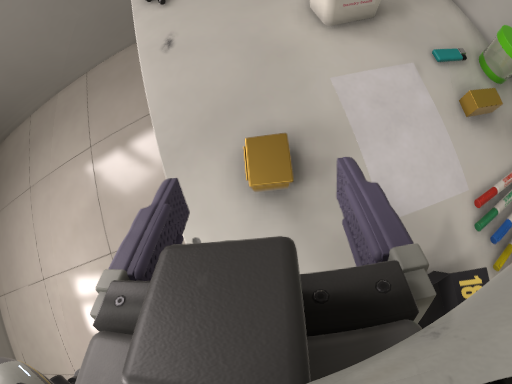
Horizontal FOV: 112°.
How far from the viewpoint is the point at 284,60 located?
35.1 cm

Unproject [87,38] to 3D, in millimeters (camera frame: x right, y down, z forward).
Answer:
(-995, -906, 1140)

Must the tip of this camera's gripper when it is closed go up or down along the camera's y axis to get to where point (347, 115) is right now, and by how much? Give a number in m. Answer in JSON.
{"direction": "up", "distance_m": 0.098}

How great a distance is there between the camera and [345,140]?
319mm

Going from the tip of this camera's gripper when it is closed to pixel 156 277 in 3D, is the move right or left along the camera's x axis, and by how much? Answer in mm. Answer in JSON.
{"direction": "left", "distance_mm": 22}

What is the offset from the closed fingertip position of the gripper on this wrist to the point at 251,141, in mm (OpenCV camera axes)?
(-6, -54, 135)

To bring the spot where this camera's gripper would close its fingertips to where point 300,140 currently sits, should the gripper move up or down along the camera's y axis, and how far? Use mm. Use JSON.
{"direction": "up", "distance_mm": 62}

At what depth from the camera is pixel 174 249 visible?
0.057m

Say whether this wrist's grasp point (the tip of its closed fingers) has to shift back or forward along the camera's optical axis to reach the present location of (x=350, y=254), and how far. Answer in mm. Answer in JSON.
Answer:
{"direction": "forward", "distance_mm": 134}

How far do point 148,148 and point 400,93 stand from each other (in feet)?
3.730

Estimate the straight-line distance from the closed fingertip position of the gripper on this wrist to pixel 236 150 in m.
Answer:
0.184

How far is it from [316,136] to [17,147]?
2.138 m

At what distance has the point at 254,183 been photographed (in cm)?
28.4

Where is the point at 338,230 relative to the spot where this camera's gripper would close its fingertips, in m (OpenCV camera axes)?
(0.097, 0.049, 0.141)

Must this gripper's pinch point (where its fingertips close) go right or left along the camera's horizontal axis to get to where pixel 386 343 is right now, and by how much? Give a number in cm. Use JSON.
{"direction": "right", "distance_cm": 2.9}

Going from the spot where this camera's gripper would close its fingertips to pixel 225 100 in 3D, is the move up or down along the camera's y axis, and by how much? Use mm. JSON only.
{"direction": "up", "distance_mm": 124}

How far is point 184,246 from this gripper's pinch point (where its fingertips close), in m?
0.104

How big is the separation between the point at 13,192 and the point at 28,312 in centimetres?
83.1

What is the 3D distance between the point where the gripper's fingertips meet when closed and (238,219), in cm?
16.4

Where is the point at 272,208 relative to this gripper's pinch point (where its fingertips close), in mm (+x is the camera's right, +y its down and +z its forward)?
(18, 23, 156)
